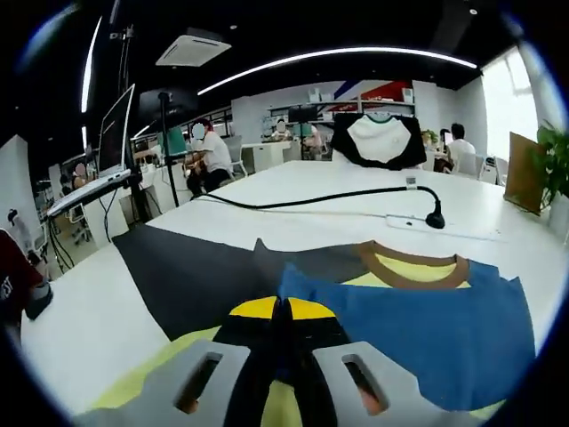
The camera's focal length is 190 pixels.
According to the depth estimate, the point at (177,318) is 127 mm from the camera.
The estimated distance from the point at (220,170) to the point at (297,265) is 2017 mm.
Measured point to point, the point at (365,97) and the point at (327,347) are 5397 mm apart.
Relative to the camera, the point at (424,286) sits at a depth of 131 mm.
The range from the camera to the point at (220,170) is 2001 mm.
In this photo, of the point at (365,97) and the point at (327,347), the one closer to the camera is the point at (327,347).
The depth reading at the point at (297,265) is 192 mm.
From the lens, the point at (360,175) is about 563 mm away.
